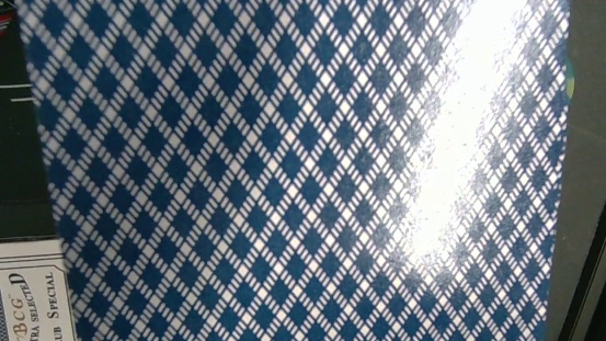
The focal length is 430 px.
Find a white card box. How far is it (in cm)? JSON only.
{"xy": [23, 310], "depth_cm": 18.4}
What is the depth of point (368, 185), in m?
0.055
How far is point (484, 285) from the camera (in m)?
0.059
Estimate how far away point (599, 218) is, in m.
0.223
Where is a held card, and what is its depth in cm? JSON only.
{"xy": [297, 232], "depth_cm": 5.5}
